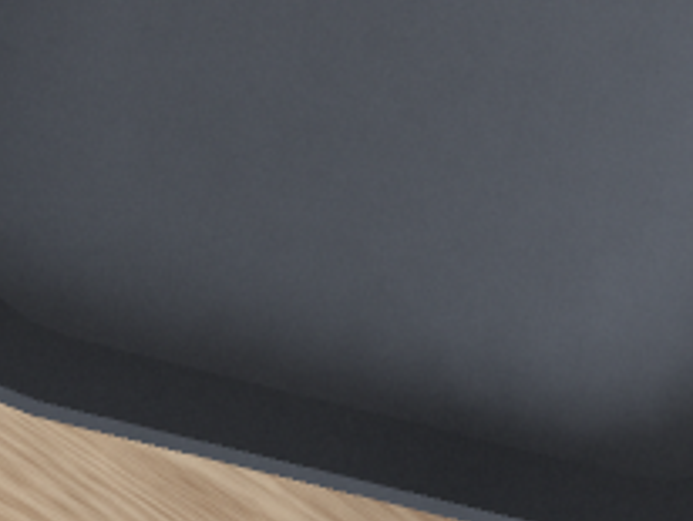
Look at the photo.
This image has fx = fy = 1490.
Where along the depth axis is the tray at pixel [506, 1], counting from the camera in centimetres?
36 cm.
Report the depth value at the spot at pixel [92, 361]. [centimetres]
40 cm.
Does the gap between the lens and the spot at pixel [459, 156] exceed 20 cm? (Y/N)
Y.
